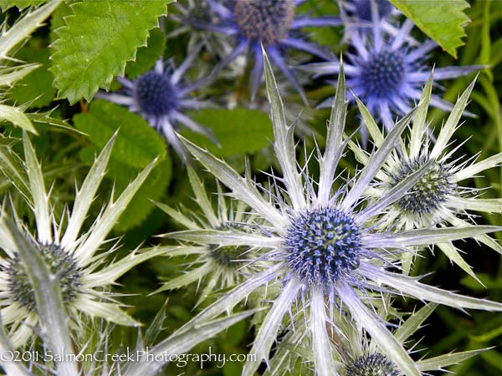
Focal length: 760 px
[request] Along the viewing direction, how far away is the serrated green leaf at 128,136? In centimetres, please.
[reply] The depth is 26.5 centimetres.
